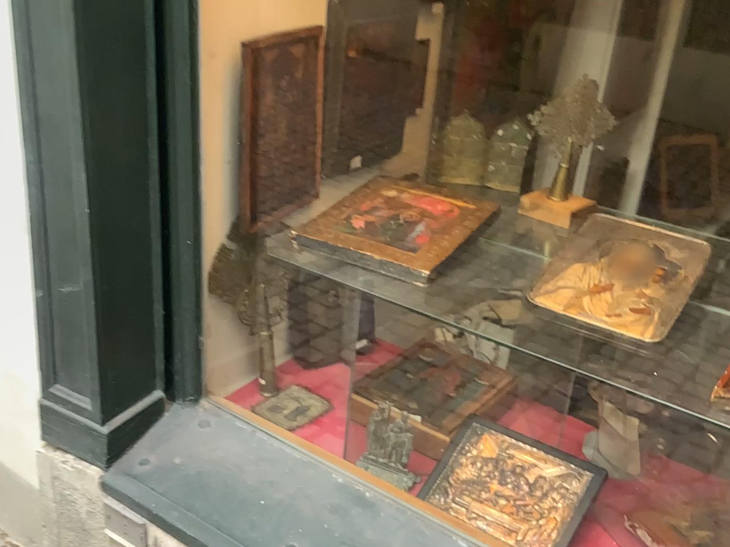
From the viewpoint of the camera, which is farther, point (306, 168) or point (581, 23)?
point (306, 168)

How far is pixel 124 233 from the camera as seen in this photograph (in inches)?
58.7

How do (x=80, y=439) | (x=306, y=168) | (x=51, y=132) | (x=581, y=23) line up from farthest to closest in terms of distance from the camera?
(x=306, y=168), (x=80, y=439), (x=51, y=132), (x=581, y=23)

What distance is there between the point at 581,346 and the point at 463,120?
377 mm

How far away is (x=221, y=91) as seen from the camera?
1.54 metres

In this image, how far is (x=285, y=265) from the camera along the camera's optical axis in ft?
6.00

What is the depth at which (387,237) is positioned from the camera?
1.53 metres

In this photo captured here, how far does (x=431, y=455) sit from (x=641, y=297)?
511 mm

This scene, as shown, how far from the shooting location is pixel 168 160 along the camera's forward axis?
4.99 feet

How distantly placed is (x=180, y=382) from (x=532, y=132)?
91 centimetres

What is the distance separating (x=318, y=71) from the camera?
170 centimetres

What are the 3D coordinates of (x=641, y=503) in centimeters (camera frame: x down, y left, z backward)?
(41, -50, -157)

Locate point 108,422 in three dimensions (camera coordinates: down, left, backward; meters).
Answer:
(0.28, 0.48, -1.60)

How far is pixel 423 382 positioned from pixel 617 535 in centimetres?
53

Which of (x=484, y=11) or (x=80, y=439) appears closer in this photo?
(x=484, y=11)

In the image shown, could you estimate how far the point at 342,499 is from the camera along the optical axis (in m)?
1.53

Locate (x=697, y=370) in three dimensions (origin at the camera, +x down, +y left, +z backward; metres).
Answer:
(0.14, -0.47, -1.22)

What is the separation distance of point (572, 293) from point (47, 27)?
0.96 metres

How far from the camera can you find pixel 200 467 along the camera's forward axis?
1603 mm

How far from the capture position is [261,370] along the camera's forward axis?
74.4 inches

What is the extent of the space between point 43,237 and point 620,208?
1022 mm

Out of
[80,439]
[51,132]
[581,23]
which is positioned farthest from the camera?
[80,439]

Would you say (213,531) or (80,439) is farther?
(80,439)
